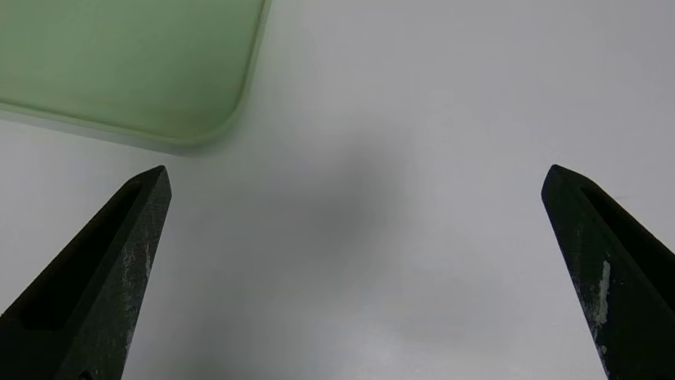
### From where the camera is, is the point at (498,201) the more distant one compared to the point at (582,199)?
yes

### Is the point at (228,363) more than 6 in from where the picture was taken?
yes

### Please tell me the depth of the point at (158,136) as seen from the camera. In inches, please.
10.1

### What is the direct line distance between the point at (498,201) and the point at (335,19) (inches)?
5.2

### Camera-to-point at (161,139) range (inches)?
10.1

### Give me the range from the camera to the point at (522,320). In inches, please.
9.9

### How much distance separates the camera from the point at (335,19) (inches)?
10.7

